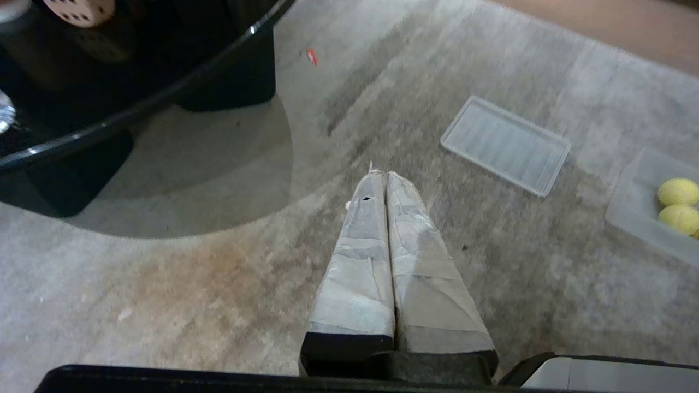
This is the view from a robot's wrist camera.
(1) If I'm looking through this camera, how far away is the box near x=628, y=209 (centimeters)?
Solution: The camera is 77.6 cm from the box near x=628, y=209.
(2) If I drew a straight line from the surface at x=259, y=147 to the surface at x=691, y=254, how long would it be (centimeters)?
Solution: Looks like 97.5 cm.
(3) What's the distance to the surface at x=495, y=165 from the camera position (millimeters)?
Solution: Estimated at 833 mm.
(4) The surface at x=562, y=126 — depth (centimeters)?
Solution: 88.7 cm from the camera.
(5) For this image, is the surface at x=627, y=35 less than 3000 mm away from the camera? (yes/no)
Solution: yes
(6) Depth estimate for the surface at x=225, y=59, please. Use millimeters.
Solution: Depth: 393 mm.
